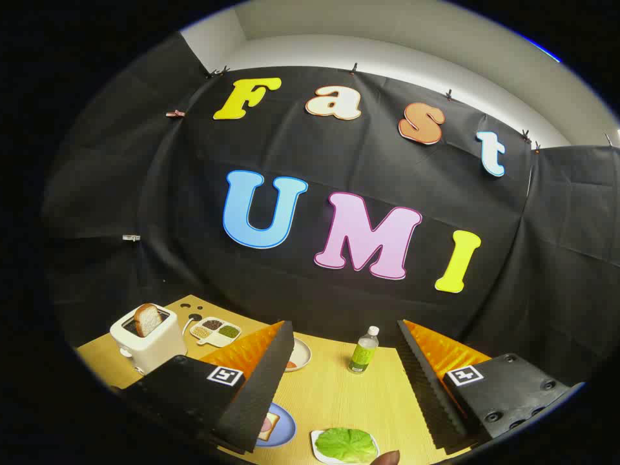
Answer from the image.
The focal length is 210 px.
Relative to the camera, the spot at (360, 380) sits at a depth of 0.470 m.
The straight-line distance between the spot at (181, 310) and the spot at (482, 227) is 1.272 m.
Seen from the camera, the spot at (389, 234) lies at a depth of 0.703 m.
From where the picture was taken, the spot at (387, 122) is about 0.687 m away.
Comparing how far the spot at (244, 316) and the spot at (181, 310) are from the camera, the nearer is the spot at (181, 310).
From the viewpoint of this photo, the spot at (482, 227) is 0.649 m away.
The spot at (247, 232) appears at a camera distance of 0.782 m.
